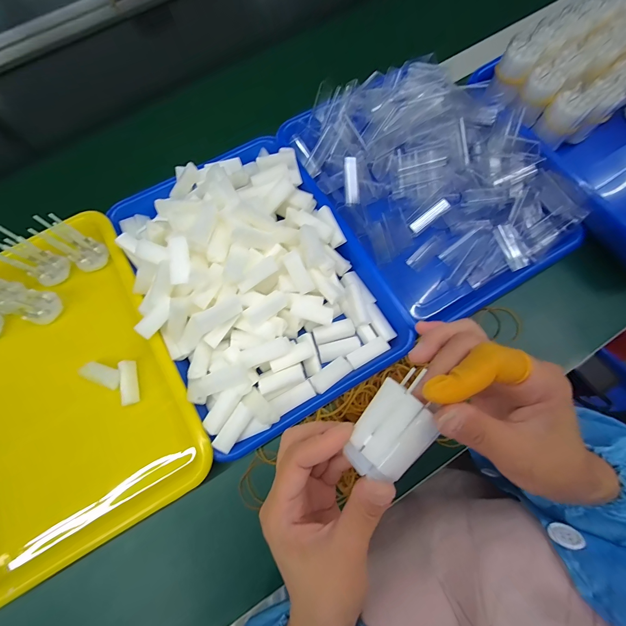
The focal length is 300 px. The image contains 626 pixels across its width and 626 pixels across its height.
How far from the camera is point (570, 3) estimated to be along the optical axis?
0.372 metres

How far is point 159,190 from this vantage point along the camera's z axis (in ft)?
1.301

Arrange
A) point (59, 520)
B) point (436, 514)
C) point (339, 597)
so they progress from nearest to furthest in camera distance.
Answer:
point (339, 597)
point (436, 514)
point (59, 520)

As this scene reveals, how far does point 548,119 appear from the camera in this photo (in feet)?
1.163

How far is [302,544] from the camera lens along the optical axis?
18.4 centimetres

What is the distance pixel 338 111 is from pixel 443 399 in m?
0.384

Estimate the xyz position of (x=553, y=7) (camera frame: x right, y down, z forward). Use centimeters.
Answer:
(29.3, -37.2, 36.9)

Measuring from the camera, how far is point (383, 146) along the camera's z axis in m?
0.388

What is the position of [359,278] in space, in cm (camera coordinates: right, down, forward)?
(5.4, -4.0, 35.5)

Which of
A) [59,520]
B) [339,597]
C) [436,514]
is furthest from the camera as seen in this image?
[59,520]

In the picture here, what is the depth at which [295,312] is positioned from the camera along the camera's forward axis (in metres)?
0.322

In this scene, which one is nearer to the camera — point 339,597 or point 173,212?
point 339,597

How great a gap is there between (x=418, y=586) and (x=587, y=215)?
0.411m

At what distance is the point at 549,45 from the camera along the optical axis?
1.171 ft

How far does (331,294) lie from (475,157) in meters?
0.260

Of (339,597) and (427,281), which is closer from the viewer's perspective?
(339,597)

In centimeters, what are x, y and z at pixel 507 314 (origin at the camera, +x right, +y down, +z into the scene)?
(22.8, 0.2, 35.6)

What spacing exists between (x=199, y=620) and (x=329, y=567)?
1.128 metres

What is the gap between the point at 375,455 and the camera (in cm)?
17.6

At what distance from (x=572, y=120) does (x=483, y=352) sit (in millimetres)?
346

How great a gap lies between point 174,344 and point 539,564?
344 mm

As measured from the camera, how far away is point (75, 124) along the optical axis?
3.997 ft
